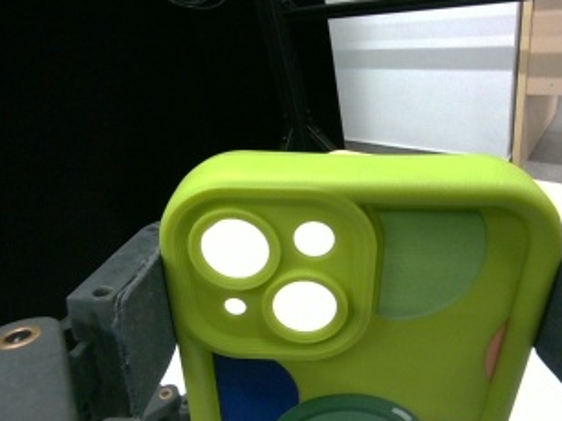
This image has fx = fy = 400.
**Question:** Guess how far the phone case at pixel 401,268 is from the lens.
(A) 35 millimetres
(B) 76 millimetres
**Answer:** B

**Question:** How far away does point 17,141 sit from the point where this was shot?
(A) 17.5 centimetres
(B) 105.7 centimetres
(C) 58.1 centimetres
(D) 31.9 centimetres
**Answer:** B

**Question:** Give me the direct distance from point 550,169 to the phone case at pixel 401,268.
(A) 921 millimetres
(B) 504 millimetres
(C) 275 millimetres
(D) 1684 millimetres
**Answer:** D

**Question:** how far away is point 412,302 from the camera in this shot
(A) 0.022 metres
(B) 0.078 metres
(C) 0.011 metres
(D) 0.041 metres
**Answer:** B

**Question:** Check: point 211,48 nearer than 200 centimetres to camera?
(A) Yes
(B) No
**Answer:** A

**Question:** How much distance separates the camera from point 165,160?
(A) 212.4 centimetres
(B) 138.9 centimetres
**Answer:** B

